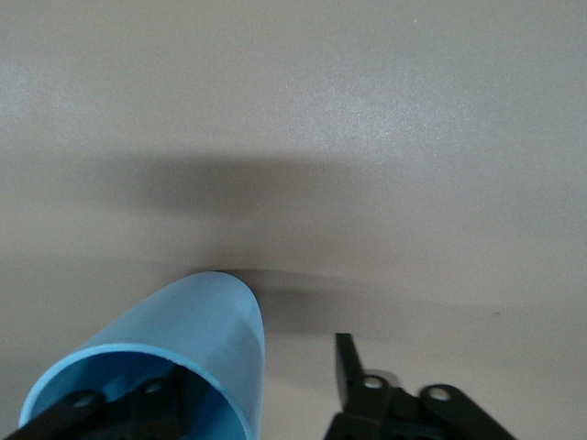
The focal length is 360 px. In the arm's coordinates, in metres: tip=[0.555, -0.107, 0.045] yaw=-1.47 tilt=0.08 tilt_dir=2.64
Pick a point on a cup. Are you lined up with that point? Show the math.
Cup: at (197, 344)
Where the gripper would land: (272, 350)
Gap right in the picture ≈ -0.022 m
Gap up in the picture ≈ 0.024 m
Picture right, in the arm's axes = (cos(yaw), sin(yaw)) = (cos(-1.47), sin(-1.47)) = (0.101, -0.995)
Picture up, in the arm's axes = (-sin(yaw), cos(yaw)) = (0.995, 0.101)
Move = gap right * picture right + gap up * picture up = -0.022 * (0.101, -0.995) + 0.024 * (0.995, 0.101) = (0.022, 0.024) m
Target = tip + move = (0.555, -0.107) + (0.022, 0.024) = (0.577, -0.083) m
Distance to move = sqrt(0.022^2 + 0.024^2) = 0.033 m
Lined up (within 0.02 m)? 0.033 >= 0.02, so no
